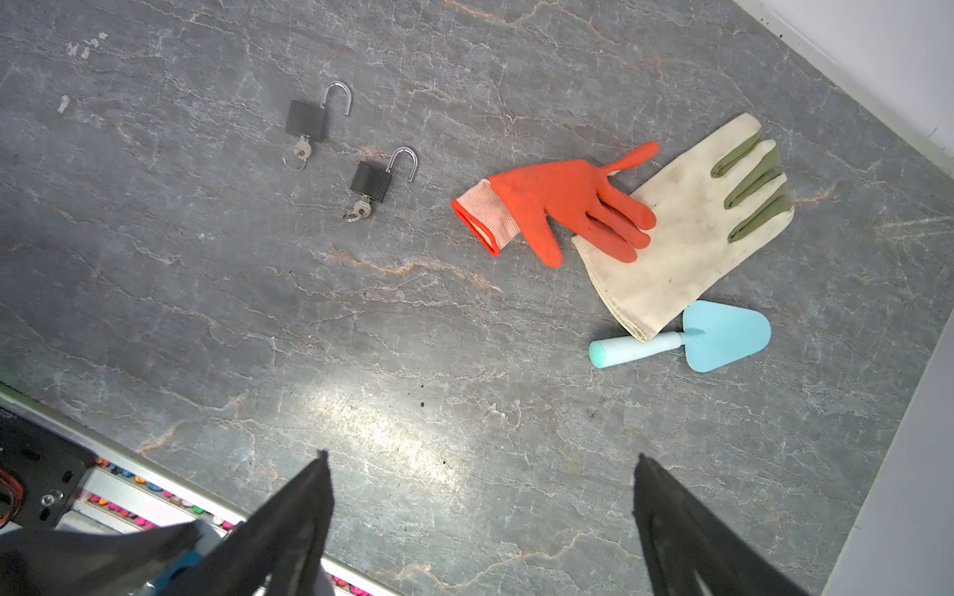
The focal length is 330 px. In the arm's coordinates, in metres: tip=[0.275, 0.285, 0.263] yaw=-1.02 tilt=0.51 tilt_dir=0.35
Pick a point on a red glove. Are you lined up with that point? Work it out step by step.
Red glove: pixel (563, 201)
Going straight down, the gripper lands at: (452, 348)
Gap right in the picture ≈ 0.108 m
Gap up in the picture ≈ 0.136 m
Picture right, in the arm's axes = (cos(yaw), sin(yaw)) = (cos(-1.02), sin(-1.02)) = (0.523, -0.852)
Picture up, in the arm's axes = (-sin(yaw), cos(yaw)) = (0.852, 0.523)
Move = gap right × picture right + gap up × picture up = 0.108 × (0.523, -0.852) + 0.136 × (0.852, 0.523) = (0.172, -0.021) m
Target = tip + move = (0.275, 0.285) + (0.172, -0.021) = (0.447, 0.264) m
Length of the move = √(0.172² + (-0.021)²) = 0.173 m
Lined up (within 0.02 m)? 0.173 ≥ 0.02, so no
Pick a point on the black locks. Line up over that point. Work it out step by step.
Black locks: pixel (370, 182)
Going straight down, the gripper lands at: (452, 348)
Gap right in the picture ≈ -0.079 m
Gap up in the picture ≈ 0.154 m
Picture right, in the arm's axes = (cos(yaw), sin(yaw)) = (cos(-1.02), sin(-1.02)) = (0.523, -0.852)
Picture up, in the arm's axes = (-sin(yaw), cos(yaw)) = (0.852, 0.523)
Move = gap right × picture right + gap up × picture up = -0.079 × (0.523, -0.852) + 0.154 × (0.852, 0.523) = (0.090, 0.148) m
Target = tip + move = (0.275, 0.285) + (0.090, 0.148) = (0.365, 0.433) m
Length of the move = √(0.090² + 0.148²) = 0.173 m
Lined up already (within 0.02 m)? 0.173 ≥ 0.02, so no
